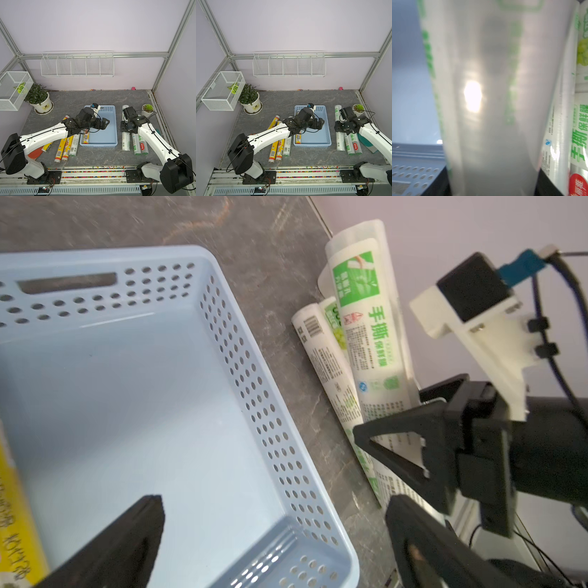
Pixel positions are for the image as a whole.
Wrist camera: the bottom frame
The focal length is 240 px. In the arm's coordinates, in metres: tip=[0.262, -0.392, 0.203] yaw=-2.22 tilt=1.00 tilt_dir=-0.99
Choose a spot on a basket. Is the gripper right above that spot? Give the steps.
Basket: pixel (134, 402)
Spot straight below the gripper: (187, 499)
Gap right in the image ≈ -0.066 m
Gap up in the image ≈ 0.087 m
Image right, in the arm's axes = (cos(yaw), sin(yaw)) = (cos(-2.22), sin(-2.22)) = (-0.605, -0.797)
Image up, in the arm's axes = (-sin(yaw), cos(yaw)) = (0.797, -0.605)
Move = gap right · image right + gap up · image up = -0.066 · (-0.605, -0.797) + 0.087 · (0.797, -0.605) = (0.109, 0.000) m
Goal = tip + move = (0.262, -0.392) + (0.109, 0.000) = (0.371, -0.392) m
Length of the move = √(0.109² + 0.000²) = 0.109 m
Lined up (within 0.02 m)? 0.109 ≥ 0.02, so no
